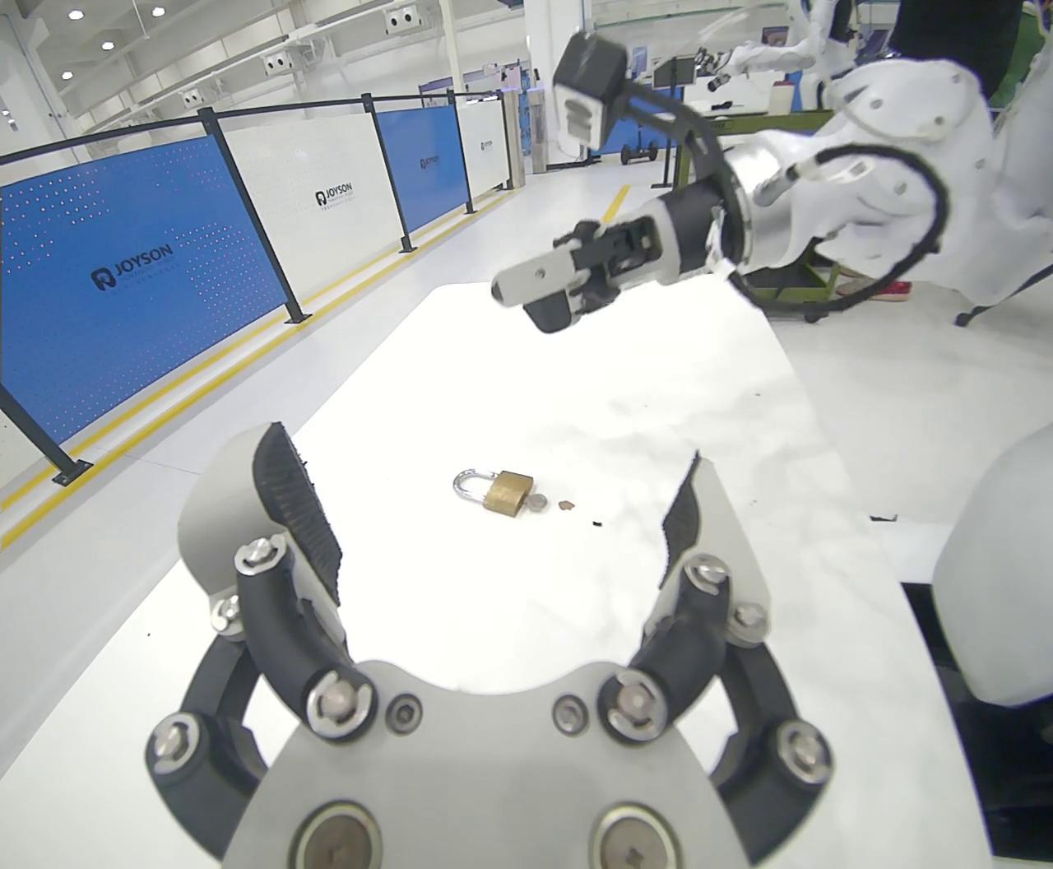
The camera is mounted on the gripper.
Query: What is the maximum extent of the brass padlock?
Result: It's about 9.6 cm long.
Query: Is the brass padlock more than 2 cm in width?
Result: yes
